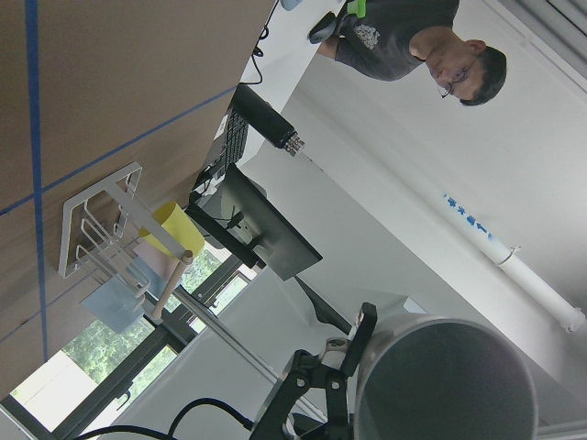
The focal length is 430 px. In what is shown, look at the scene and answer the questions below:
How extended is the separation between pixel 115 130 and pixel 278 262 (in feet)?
2.60

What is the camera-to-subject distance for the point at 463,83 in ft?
4.64

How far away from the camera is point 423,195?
101.45 inches

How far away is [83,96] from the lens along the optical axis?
44.8 cm

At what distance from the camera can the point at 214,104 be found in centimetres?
75.1

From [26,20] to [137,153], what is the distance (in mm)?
328

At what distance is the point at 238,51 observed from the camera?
677 mm

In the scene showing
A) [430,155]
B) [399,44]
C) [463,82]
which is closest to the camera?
[463,82]

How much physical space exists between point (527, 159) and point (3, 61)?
2.71 m

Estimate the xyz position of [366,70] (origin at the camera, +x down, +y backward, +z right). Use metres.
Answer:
(-0.579, -1.625, 0.278)

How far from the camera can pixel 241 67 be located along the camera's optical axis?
0.73m

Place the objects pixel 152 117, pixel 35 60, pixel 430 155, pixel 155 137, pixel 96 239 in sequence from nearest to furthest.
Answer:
pixel 35 60, pixel 152 117, pixel 155 137, pixel 96 239, pixel 430 155

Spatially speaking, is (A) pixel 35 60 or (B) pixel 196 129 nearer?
(A) pixel 35 60

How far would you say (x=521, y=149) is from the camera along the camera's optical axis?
2.49 metres

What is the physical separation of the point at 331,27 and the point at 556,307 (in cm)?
218.1

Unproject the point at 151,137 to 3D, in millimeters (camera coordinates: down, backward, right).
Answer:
(-129, -649, -216)

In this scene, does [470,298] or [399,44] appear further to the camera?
[470,298]

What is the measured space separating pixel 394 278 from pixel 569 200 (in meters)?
1.12

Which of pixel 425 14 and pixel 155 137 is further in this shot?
pixel 425 14

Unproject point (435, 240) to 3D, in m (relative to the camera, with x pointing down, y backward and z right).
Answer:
(0.112, -2.533, 0.843)

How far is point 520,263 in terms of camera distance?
2.51 metres

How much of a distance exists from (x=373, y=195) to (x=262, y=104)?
1.54m

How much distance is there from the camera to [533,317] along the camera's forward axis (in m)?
2.55
